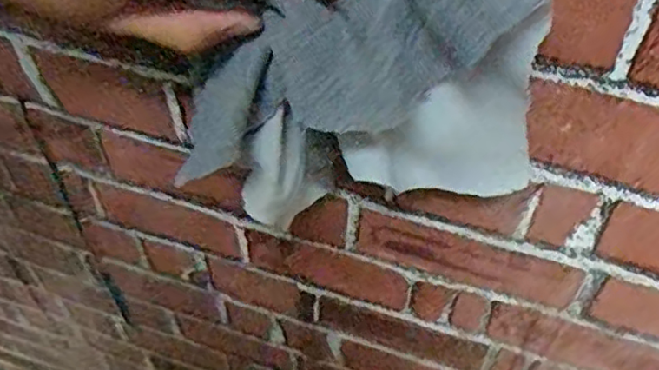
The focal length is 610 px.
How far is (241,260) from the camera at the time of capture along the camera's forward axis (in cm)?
38.7

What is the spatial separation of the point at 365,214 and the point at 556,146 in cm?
10.8

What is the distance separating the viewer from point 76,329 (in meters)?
0.597

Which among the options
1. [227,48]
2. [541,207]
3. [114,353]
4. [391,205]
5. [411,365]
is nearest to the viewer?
[227,48]

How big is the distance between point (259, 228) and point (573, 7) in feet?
0.715

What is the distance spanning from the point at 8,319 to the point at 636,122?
61.9 centimetres

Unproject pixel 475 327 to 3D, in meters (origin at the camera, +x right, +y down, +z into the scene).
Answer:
(0.084, 0.081, 0.348)

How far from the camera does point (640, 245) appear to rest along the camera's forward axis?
25.5 cm

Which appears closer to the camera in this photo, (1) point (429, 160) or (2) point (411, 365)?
(1) point (429, 160)

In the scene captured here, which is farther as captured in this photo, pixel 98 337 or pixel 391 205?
pixel 98 337

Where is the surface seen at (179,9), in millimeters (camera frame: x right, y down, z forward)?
(-50, -60, 210)

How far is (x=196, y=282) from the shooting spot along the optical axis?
1.410ft

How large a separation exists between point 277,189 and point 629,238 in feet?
0.497

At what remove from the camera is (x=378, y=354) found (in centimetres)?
41.5

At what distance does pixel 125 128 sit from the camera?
325 millimetres

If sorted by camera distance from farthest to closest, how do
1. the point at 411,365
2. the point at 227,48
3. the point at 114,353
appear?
the point at 114,353 > the point at 411,365 > the point at 227,48

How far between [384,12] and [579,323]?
0.200m

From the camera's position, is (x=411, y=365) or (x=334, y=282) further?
(x=411, y=365)

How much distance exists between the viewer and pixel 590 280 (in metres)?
0.282

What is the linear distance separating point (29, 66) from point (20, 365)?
559mm

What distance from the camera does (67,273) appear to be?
0.504 meters

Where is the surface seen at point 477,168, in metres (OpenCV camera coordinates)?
(0.061, -0.007, 0.245)

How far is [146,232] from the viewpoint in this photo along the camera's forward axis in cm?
40.0
